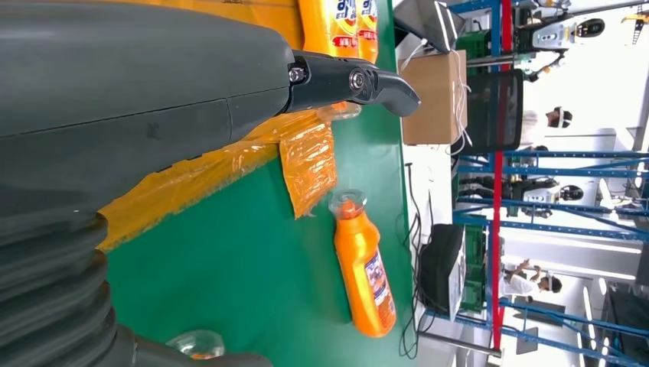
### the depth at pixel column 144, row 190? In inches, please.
10.8

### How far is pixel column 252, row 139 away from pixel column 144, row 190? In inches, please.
5.0

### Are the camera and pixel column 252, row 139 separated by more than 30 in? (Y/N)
N.

